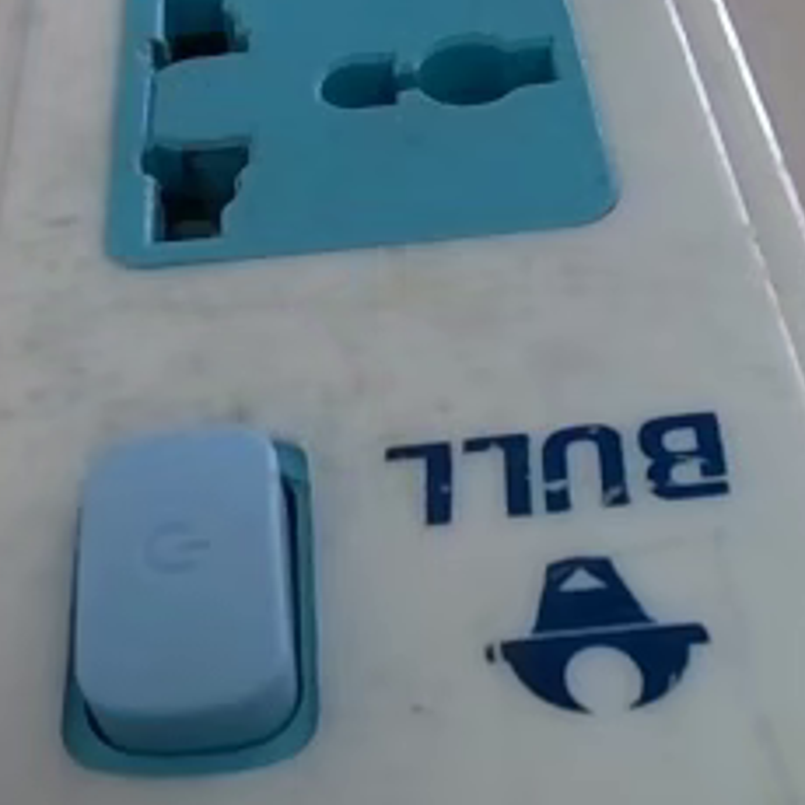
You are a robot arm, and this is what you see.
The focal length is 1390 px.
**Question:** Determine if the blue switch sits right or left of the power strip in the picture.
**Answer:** Left

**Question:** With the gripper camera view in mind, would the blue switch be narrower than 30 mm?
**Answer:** Yes

